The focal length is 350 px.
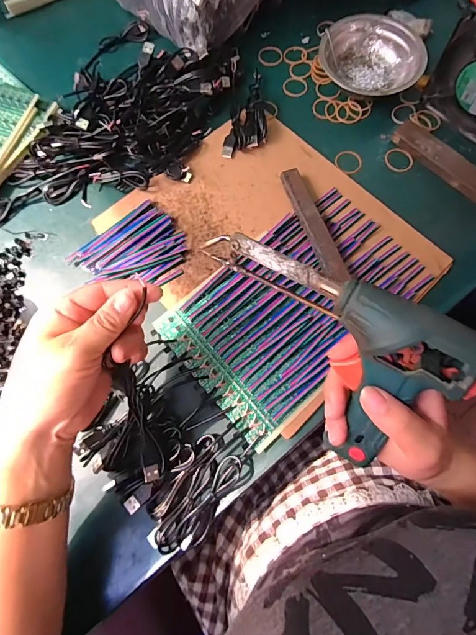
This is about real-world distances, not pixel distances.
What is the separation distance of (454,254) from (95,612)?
0.496m

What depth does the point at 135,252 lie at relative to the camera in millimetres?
390

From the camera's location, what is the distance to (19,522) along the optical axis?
243mm

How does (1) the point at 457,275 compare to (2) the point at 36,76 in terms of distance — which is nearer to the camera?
(1) the point at 457,275

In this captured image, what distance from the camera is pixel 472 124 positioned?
1.301 feet

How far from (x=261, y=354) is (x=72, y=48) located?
1.699ft

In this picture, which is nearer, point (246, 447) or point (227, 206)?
point (246, 447)

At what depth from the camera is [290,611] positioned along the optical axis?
8.67 inches

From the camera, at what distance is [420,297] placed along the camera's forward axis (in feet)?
1.186

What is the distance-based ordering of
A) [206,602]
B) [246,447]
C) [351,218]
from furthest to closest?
[206,602] → [351,218] → [246,447]

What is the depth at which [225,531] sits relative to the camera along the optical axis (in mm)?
442

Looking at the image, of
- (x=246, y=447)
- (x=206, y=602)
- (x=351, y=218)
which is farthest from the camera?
(x=206, y=602)

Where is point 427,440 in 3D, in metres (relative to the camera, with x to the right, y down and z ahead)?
(0.121, 0.076, 0.226)

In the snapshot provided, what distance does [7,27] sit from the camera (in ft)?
1.615

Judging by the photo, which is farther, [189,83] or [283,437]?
[189,83]

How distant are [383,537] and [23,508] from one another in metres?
0.234

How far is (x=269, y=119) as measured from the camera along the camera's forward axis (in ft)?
1.377

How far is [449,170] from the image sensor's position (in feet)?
1.252

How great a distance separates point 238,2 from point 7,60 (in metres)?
0.338

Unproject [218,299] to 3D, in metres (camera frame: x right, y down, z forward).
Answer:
(-0.020, -0.022, 0.376)

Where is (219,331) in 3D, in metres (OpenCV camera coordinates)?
(-0.018, 0.011, 0.368)

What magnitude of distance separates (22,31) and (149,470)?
2.064 feet

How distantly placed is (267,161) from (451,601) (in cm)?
40.8
